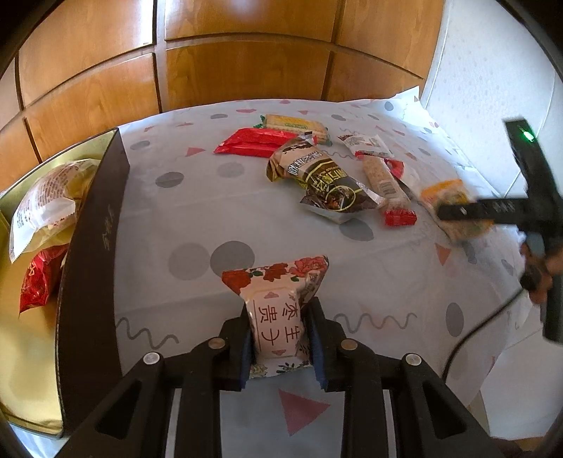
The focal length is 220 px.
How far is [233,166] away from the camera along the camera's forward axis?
21.3 centimetres

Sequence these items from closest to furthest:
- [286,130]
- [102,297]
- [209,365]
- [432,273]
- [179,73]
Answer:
[209,365] → [102,297] → [432,273] → [286,130] → [179,73]

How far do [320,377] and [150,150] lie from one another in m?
0.297

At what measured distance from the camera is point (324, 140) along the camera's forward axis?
0.269 metres

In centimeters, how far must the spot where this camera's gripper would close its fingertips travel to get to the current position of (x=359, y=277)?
5.8

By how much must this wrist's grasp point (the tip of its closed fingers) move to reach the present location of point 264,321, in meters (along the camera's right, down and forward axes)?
(-0.006, -0.003, -0.044)

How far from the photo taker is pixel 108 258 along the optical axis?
0.114 metres

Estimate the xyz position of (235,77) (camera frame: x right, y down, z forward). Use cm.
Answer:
(-9.3, -35.3, 34.9)

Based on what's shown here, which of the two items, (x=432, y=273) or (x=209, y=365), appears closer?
(x=209, y=365)

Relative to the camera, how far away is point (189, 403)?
0.149 feet

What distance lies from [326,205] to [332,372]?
130 millimetres

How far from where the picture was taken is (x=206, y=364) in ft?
0.208

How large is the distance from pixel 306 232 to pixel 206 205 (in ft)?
0.281

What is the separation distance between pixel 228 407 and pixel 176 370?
4.3cm

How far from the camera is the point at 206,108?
1.097 ft

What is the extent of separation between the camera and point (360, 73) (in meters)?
0.401

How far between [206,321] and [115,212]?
12.4 centimetres

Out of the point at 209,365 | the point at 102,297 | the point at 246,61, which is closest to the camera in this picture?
the point at 209,365

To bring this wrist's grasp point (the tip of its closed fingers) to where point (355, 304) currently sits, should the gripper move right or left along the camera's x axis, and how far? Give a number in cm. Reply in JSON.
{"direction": "right", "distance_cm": 4.8}

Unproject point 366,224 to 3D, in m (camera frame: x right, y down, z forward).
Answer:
(0.076, -0.017, 0.177)

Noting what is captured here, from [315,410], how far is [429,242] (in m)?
0.176

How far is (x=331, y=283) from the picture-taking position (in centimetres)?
13.7

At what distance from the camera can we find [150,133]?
0.262 metres

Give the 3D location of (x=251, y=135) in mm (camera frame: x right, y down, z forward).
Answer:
(-35, -135, 242)

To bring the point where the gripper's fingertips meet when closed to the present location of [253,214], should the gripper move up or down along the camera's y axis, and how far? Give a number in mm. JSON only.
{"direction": "up", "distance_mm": 59}

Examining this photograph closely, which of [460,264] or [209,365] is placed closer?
[209,365]
